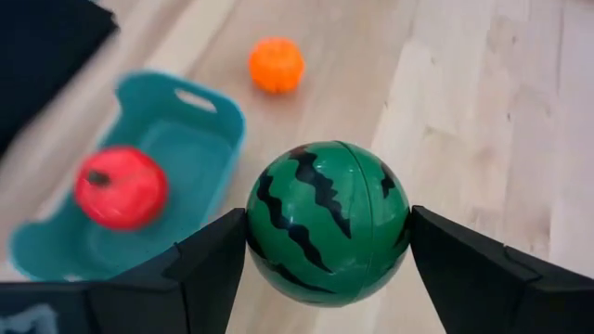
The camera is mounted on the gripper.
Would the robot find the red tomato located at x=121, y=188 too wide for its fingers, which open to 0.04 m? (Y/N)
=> Y.
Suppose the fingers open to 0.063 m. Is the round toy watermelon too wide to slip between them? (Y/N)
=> N.
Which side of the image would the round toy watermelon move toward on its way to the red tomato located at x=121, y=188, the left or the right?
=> left
